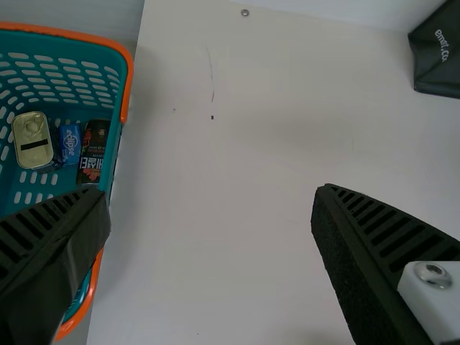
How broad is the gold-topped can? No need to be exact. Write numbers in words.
two inches

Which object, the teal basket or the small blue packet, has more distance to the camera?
the small blue packet

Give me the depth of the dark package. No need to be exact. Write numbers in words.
eighteen inches

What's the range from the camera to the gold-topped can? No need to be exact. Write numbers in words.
nineteen inches

